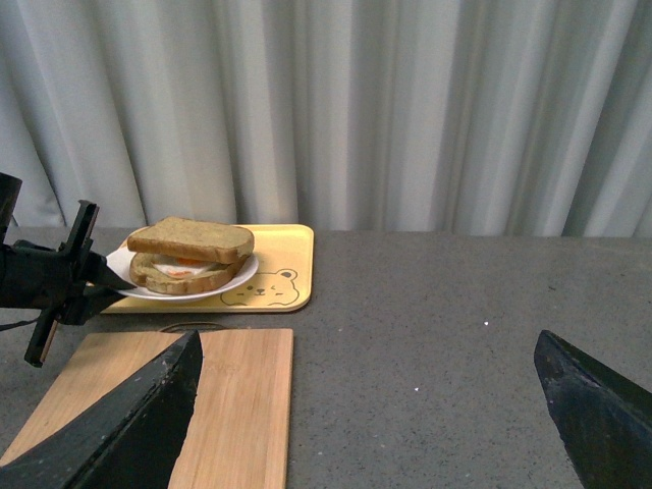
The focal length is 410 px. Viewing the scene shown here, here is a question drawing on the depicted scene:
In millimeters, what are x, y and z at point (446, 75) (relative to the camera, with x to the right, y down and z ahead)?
(180, -261, 605)

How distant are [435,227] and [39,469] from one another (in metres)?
0.724

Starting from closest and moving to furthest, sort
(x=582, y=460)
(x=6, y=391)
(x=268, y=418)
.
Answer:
(x=582, y=460)
(x=268, y=418)
(x=6, y=391)

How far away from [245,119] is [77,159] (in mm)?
280

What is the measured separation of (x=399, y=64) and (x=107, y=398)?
645mm

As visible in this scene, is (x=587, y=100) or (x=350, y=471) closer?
(x=350, y=471)

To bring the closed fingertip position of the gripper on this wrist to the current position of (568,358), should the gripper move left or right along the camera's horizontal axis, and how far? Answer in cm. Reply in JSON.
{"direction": "right", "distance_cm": 4.5}

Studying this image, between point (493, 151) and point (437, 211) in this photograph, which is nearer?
point (493, 151)

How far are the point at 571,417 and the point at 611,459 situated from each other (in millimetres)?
11

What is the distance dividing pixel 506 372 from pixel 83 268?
461 mm

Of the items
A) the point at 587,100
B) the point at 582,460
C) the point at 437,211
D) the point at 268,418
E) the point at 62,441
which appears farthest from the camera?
the point at 437,211

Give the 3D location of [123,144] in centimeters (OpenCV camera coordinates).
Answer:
(-33.5, -17.4, 66.6)

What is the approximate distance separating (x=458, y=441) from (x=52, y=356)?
450mm

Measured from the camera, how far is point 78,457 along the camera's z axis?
6.1 cm

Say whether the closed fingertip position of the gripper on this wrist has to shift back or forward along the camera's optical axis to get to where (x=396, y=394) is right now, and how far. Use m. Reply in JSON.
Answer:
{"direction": "forward", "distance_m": 0.314}

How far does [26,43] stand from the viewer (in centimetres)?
57.6

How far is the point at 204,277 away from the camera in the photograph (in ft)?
1.644

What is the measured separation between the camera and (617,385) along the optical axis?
0.255 feet

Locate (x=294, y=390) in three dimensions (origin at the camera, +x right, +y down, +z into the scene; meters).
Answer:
(-0.033, 0.146, 0.418)

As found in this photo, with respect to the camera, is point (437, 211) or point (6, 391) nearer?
point (6, 391)

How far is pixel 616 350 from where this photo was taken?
1.534ft

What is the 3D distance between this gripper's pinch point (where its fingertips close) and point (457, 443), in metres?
0.327

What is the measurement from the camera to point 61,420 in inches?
14.72

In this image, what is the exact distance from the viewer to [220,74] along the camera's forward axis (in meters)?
0.622

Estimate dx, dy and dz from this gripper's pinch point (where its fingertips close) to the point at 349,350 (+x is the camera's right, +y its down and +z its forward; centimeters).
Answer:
(1.9, 9.4, 36.7)

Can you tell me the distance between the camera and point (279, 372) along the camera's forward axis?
16.43 inches

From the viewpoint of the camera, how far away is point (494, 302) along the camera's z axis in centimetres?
54.8
